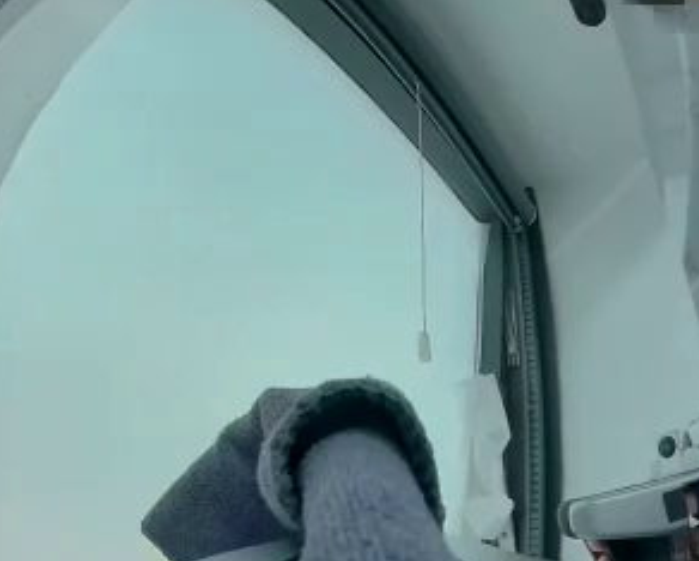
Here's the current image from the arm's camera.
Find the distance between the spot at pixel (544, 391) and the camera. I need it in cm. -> 56.1 cm
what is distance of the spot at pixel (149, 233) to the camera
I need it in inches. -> 11.2 in
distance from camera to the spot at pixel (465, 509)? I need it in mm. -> 498 mm
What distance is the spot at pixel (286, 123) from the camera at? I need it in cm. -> 42.3 cm
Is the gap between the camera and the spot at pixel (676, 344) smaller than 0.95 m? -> yes
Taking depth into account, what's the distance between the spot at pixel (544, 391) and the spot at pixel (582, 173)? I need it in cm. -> 48.9 cm
